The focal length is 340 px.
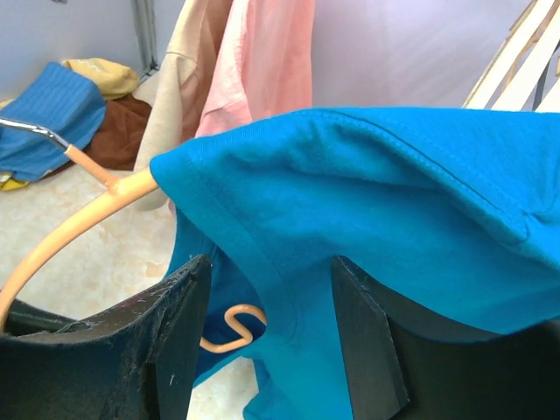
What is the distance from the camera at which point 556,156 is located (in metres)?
0.11

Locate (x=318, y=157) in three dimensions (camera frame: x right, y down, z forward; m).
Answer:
(0.013, -0.019, 0.118)

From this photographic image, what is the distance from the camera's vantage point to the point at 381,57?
669 millimetres

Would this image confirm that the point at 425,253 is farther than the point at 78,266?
No

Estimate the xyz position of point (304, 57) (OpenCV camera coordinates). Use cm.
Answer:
(4.5, -28.1, 61.8)

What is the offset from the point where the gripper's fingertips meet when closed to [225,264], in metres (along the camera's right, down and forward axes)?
(-0.024, 0.006, 0.026)

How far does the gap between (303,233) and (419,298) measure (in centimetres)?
6.3

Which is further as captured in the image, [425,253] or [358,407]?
[425,253]

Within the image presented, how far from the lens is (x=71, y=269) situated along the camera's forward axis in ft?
1.87

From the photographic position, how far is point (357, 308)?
0.332ft

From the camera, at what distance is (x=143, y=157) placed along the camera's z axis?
0.37m

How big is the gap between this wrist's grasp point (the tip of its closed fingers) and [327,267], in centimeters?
2.6

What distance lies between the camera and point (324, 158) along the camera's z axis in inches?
4.65

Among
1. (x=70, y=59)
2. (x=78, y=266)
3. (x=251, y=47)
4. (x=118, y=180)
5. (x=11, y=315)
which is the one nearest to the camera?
(x=118, y=180)

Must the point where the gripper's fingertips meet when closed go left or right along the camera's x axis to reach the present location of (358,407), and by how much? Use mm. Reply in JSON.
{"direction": "right", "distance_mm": 27}

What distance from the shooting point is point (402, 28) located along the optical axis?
0.62 m

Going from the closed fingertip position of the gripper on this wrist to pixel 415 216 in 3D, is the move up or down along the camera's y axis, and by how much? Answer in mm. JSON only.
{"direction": "up", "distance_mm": 19}

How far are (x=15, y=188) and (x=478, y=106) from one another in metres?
0.73

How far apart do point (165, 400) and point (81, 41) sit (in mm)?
834

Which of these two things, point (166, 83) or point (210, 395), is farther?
point (210, 395)

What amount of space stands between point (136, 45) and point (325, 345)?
904mm

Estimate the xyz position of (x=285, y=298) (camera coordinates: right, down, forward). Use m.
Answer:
(0.003, 0.042, 0.169)

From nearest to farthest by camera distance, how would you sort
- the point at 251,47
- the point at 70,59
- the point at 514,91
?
1. the point at 514,91
2. the point at 251,47
3. the point at 70,59

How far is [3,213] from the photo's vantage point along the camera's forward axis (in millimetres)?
600

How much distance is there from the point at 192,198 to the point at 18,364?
0.09 metres

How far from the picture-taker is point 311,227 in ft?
0.46

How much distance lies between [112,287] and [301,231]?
529mm
